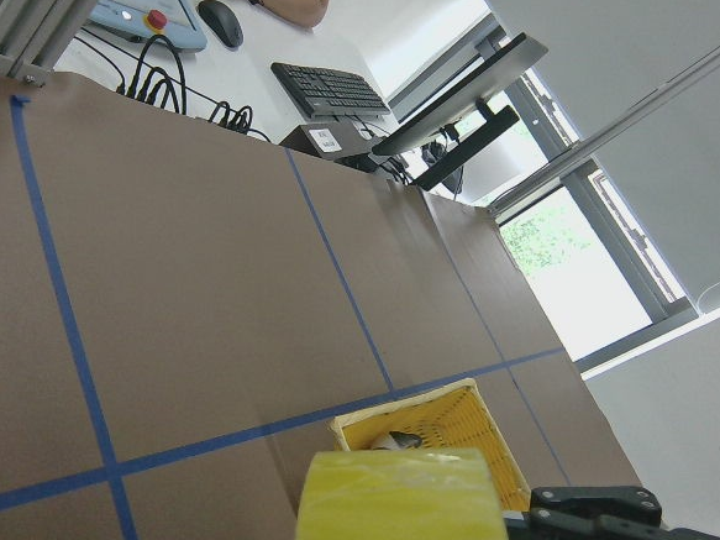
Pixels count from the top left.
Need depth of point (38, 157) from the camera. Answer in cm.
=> 50.8 centimetres.
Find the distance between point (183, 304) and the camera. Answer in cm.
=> 54.8 centimetres.
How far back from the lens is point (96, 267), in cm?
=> 49.4 centimetres.
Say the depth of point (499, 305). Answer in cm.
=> 121.0 centimetres.
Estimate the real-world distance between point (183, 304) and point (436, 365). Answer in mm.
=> 440 millimetres.
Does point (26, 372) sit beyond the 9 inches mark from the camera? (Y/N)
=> Y.
